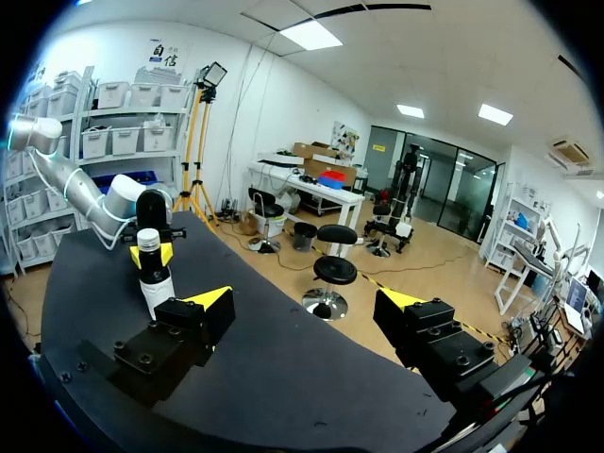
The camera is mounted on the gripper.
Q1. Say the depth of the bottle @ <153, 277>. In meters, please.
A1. Maybe 0.234 meters.

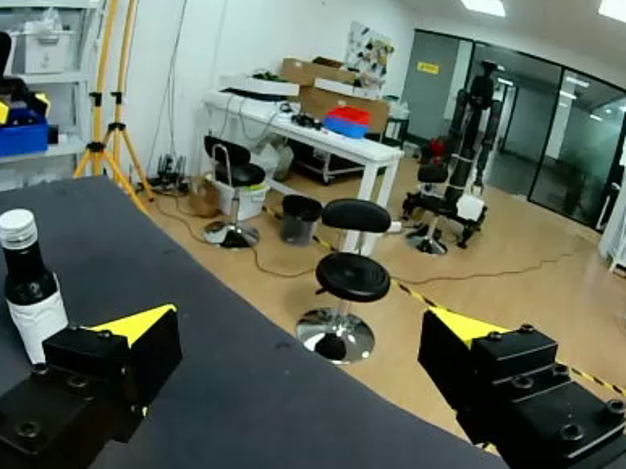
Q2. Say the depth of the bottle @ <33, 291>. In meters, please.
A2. Maybe 0.230 meters.

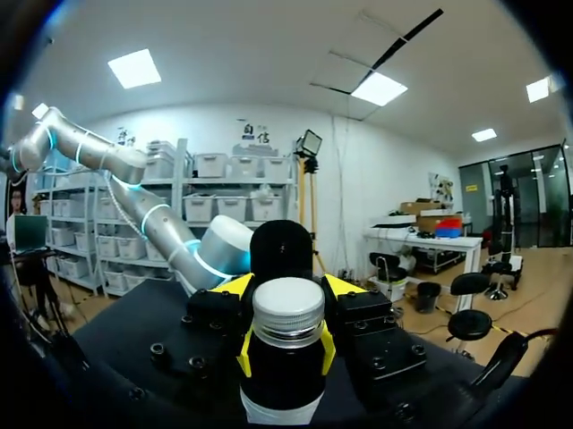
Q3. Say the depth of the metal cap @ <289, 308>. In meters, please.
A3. Maybe 0.082 meters.

